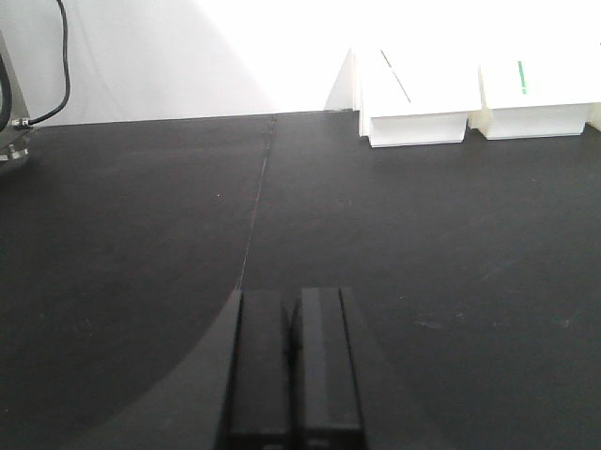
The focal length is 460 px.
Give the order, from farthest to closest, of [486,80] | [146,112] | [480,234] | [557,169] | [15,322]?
1. [146,112]
2. [486,80]
3. [557,169]
4. [480,234]
5. [15,322]

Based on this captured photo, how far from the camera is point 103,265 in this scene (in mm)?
445

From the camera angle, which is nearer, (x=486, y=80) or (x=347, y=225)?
(x=347, y=225)

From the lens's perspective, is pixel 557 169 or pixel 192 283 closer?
pixel 192 283

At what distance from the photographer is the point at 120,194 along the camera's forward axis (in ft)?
1.93

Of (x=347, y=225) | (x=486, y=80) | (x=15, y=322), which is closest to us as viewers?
(x=15, y=322)

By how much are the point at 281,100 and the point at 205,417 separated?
0.81 meters

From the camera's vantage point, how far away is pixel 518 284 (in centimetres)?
37.4

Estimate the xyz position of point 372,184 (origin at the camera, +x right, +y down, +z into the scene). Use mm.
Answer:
(99, -24, 560)

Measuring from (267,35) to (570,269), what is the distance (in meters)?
0.60

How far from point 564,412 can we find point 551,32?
0.74m

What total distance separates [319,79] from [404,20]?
172 mm

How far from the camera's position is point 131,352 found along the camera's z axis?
1.113 feet

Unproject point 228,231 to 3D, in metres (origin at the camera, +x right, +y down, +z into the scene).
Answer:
(-0.065, 0.028, 0.486)

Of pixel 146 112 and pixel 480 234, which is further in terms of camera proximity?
pixel 146 112

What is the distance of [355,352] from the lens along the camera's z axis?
0.292 feet

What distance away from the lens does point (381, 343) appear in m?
0.33

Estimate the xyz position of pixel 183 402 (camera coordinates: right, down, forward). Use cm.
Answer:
(-1.7, 3.1, 7.3)

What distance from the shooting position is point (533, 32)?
0.81 meters

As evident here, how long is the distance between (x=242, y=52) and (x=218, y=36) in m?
0.05

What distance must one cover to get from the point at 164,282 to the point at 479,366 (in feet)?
0.86

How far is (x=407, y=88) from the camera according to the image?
2.235 feet

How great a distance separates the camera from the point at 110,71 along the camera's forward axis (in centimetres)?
82.7
